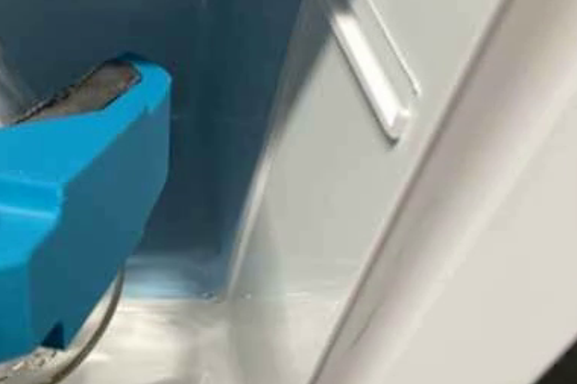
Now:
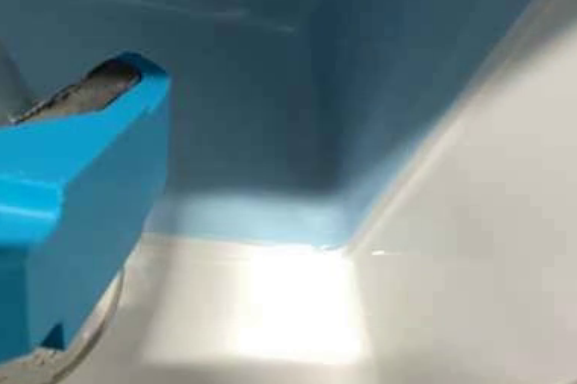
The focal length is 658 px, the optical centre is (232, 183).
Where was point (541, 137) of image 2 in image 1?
[298, 178]
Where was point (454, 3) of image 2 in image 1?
[259, 84]
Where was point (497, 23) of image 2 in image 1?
[276, 97]
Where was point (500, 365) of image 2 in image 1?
[295, 360]
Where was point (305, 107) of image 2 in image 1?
[196, 180]
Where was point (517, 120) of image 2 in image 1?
[288, 168]
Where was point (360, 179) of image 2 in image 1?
[228, 234]
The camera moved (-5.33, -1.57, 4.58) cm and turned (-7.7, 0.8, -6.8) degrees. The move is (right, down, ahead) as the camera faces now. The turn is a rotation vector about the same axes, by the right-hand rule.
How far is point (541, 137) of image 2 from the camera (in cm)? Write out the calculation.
In image 1: (298, 178)
Lens distortion: small
Without the rotation = (298, 178) rotated by (7.7, -0.8, 6.8) degrees = (295, 97)
Parallax in x = 295 - 541 = -246 px
Pixels from centre = 295 - 232 = 63 px
Depth = (focal length · move right - pixels from centre · move ahead) / parallax = (658 · (-5.33) - 63 · 4.58) / (-246) = (-3507.14 - 288.54) / (-246) = -3795.68 / (-246) = 15.4 cm
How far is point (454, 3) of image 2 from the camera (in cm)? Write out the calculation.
In image 1: (259, 84)
Lens distortion: small
Without the rotation = (259, 84) rotated by (7.7, -0.8, 6.8) degrees = (268, -5)
Parallax in x = 268 - 454 = -186 px
Pixels from centre = 268 - 232 = 36 px
Depth = (focal length · move right - pixels from centre · move ahead) / parallax = (658 · (-5.33) - 36 · 4.58) / (-186) = (-3507.14 - 164.88) / (-186) = -3672.02 / (-186) = 19.7 cm
